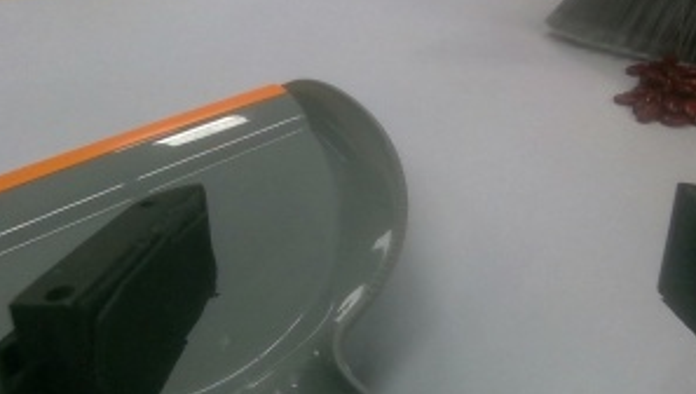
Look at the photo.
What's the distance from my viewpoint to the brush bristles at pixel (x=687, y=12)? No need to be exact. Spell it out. three hundred seven millimetres
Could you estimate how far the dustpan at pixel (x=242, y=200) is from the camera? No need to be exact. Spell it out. two hundred three millimetres
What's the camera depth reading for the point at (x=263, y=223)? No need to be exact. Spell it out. one hundred ninety-six millimetres
